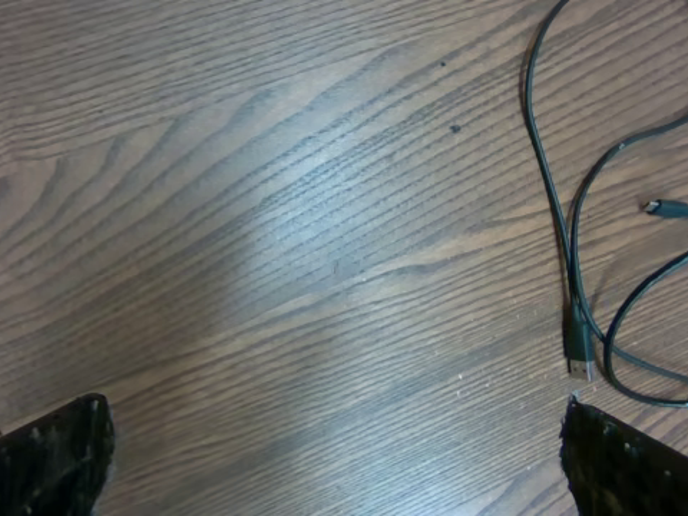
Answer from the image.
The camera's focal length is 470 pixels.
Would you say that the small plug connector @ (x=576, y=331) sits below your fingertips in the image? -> No.
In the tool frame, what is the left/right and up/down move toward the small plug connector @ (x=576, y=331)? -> 150 millimetres right and 102 millimetres down.
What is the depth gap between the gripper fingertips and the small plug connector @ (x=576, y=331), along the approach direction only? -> About 179 millimetres.
